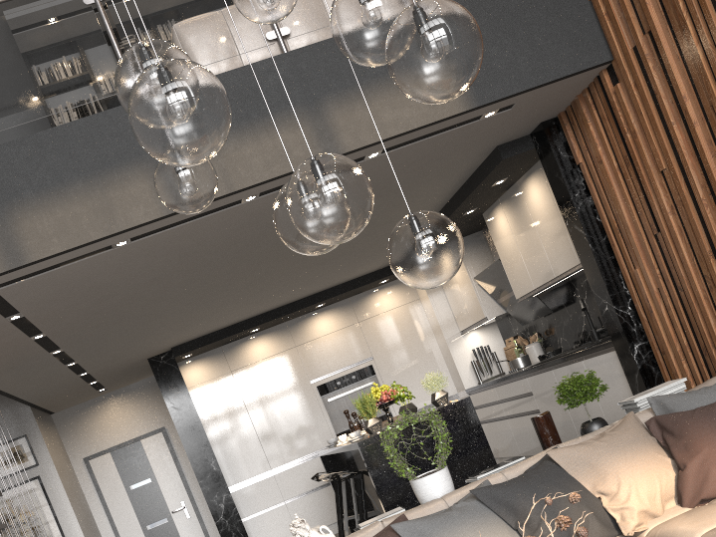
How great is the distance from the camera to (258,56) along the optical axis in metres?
5.00

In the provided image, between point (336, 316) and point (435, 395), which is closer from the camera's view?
point (435, 395)

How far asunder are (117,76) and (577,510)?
2.62 metres

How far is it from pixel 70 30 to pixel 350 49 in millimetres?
2780

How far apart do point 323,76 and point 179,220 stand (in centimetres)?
108

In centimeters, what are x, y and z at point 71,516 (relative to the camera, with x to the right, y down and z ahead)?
(-288, 245, 842)

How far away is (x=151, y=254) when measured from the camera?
5183mm

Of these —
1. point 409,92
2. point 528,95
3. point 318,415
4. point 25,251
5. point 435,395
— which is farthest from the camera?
point 318,415

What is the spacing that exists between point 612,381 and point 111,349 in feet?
13.6

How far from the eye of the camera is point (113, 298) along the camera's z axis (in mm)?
5797

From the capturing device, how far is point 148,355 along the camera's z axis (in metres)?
8.54

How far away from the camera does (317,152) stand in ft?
15.8

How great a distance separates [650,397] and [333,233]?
8.65 feet

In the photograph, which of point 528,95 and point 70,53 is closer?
point 70,53

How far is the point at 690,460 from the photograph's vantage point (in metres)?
3.86

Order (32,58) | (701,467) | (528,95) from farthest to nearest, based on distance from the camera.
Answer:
(528,95), (32,58), (701,467)

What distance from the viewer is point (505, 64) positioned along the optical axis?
5122 mm

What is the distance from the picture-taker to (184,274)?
19.6 ft

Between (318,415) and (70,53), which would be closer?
(70,53)

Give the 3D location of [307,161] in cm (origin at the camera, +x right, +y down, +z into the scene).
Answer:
(-13, -27, 238)

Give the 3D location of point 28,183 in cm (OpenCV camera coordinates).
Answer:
(-165, -41, 452)

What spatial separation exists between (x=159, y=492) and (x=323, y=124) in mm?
6240

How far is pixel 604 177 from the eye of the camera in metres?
5.69
